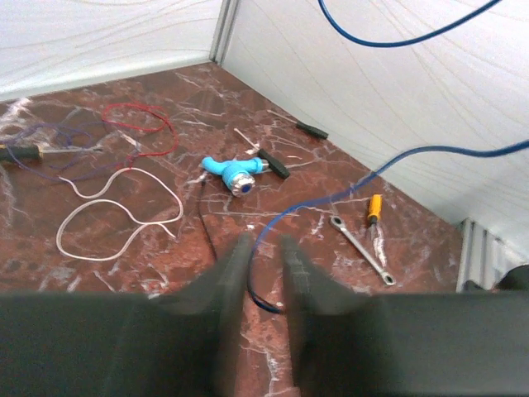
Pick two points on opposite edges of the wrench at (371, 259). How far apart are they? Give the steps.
Real size ~ 13.8 cm
Edges: (332, 217), (394, 284)
Size in pixels = sqrt((394 - 332)**2 + (284 - 217)**2) = 91 px
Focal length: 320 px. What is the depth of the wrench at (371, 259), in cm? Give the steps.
Distance from the camera = focal length * real size / size in pixels = 320 * 13.8 / 91 = 48.5 cm
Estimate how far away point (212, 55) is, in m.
0.83
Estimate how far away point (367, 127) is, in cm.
72.8
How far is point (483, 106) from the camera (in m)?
0.60
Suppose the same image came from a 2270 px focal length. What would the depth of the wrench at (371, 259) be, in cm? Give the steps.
Distance from the camera = focal length * real size / size in pixels = 2270 * 13.8 / 91 = 344.2 cm
